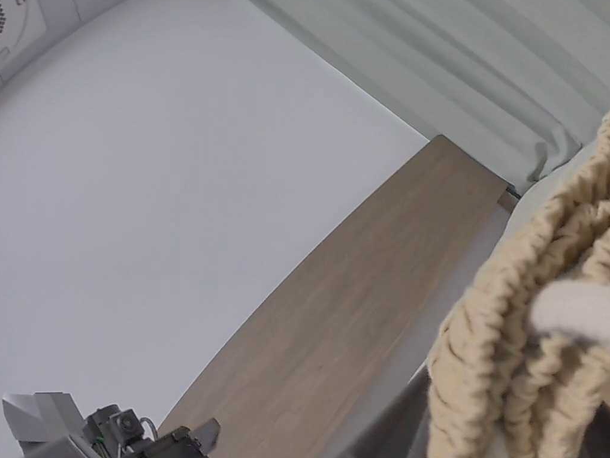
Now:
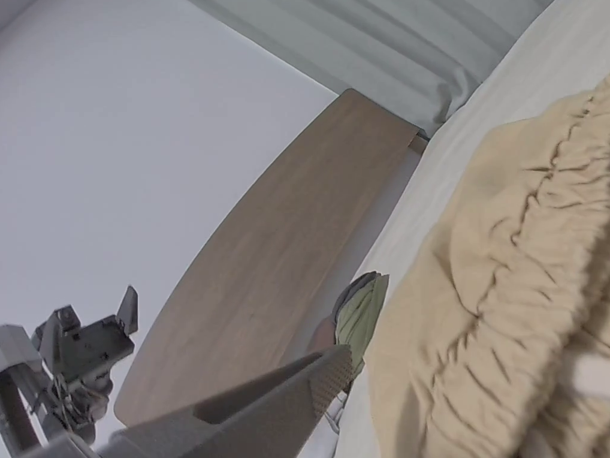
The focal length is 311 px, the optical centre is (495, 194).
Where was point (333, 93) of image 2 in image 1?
[424, 138]
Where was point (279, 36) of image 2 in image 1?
[372, 75]
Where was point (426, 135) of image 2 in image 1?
[517, 192]
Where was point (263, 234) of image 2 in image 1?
[341, 284]
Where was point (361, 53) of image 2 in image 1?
[457, 101]
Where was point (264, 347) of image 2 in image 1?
[328, 402]
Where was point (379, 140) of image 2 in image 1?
[467, 193]
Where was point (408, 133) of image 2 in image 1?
[498, 188]
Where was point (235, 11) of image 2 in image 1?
[329, 43]
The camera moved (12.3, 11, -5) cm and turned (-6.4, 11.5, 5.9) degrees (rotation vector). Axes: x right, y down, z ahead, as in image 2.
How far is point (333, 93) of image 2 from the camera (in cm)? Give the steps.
Match in image 1: (424, 138)
Lens distortion: too large to triangulate
Depth by eye: about 131.7 cm
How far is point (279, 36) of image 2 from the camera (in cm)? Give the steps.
Match in image 1: (372, 75)
Lens distortion: too large to triangulate
Depth by eye: about 111.0 cm
